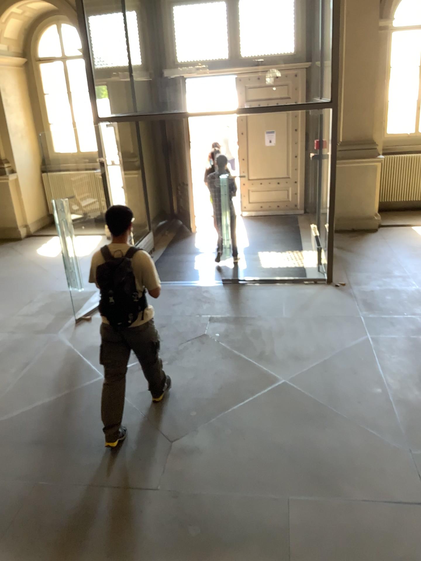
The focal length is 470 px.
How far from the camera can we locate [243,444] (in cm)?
361

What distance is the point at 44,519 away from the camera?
121 inches

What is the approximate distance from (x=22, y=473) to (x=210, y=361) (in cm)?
203

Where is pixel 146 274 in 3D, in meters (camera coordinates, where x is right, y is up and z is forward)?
(-0.46, 0.00, 3.49)

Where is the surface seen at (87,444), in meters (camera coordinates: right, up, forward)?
(-0.96, -1.35, 3.72)

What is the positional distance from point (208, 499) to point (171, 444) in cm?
62

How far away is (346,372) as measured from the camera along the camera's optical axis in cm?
441

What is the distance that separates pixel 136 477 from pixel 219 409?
962 millimetres

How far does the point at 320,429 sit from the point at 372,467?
20.0 inches

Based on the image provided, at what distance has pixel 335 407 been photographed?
396 cm

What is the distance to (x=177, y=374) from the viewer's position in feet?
15.2

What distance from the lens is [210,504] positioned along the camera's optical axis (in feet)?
10.2

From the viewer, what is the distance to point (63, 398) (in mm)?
4324

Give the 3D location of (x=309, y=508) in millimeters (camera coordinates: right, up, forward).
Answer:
(641, -1507, 3023)

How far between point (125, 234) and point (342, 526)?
2.42 m

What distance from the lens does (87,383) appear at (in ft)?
15.0

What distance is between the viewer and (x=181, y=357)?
4.98 m
